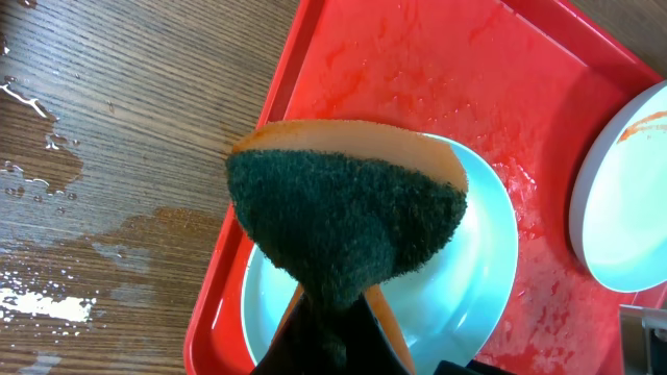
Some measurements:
The depth of point column 507, row 52 is 22.0 centimeters.
The camera sees point column 40, row 329 at a depth of 16.6 centimeters.
By my estimate, point column 238, row 324 is 19.9 centimeters from the camera.
The nearer to the camera, of point column 426, row 21 and point column 22, row 49, is point column 22, row 49.
Point column 483, row 117 sits 22.4 centimeters from the camera.
Looking through the camera, point column 584, row 104 is about 25.2 centimeters away.
The segment joining point column 238, row 324 and point column 584, row 104 has a length of 28.9 centimeters.
